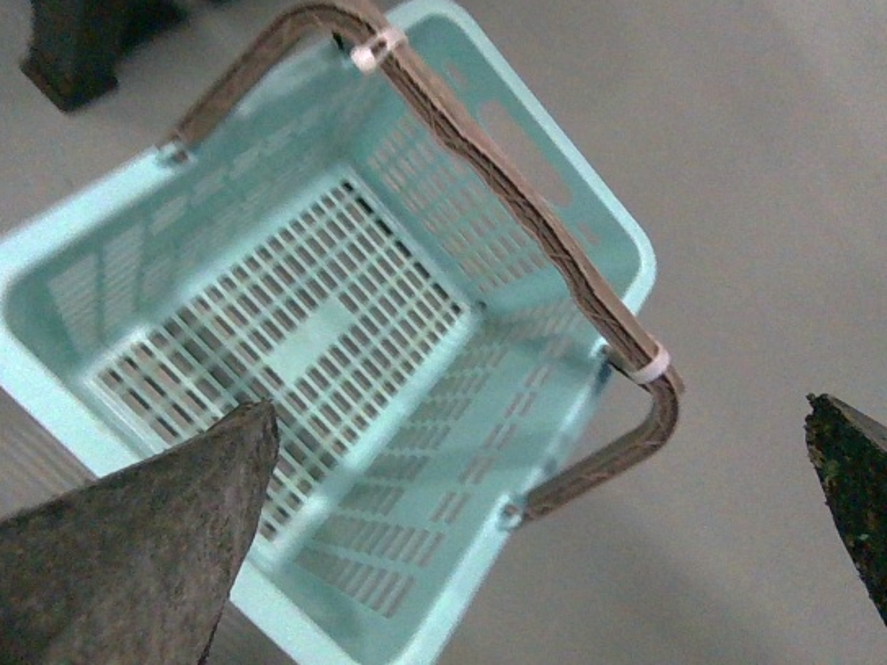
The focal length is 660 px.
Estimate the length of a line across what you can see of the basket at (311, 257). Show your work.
Physical span: about 27.9 cm
Edge pixels: (173, 136), (532, 519)
Apparent span = sqrt((532 - 173)^2 + (519 - 136)^2) = 525 px
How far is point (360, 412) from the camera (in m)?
0.547
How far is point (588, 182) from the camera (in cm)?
50.8
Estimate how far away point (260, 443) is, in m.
0.096
